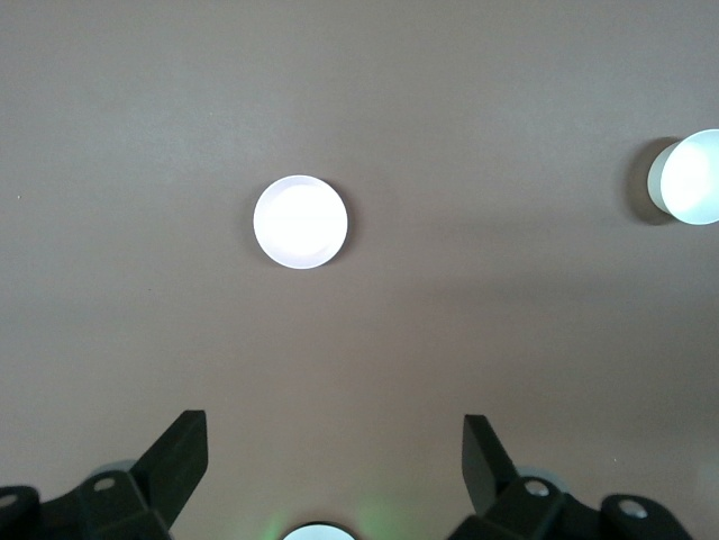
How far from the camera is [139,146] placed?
569 millimetres

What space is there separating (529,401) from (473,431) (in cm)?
57.9

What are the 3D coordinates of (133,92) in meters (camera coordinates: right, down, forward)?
(-0.296, -0.234, 0.555)

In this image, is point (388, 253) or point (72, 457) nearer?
point (388, 253)

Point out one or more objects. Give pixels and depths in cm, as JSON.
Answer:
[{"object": "white bowl", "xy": [691, 178], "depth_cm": 58.3}, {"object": "pink bowl", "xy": [300, 223], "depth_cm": 59.1}]

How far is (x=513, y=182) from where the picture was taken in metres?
0.589

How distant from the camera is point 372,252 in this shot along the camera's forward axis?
606 mm

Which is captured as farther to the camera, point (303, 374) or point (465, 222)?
point (303, 374)

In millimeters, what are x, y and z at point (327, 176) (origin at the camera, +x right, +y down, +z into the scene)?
(-48, -132, 584)

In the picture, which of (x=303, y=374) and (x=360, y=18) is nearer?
(x=360, y=18)

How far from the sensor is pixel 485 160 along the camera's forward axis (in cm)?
58.3

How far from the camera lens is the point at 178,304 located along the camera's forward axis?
2.017ft

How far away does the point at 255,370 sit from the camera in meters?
0.638

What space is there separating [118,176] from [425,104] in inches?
16.43

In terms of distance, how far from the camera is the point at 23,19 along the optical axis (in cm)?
53.5

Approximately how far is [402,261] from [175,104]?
1.191 ft

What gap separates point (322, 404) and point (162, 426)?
0.246m

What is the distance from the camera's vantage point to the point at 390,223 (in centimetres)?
59.8
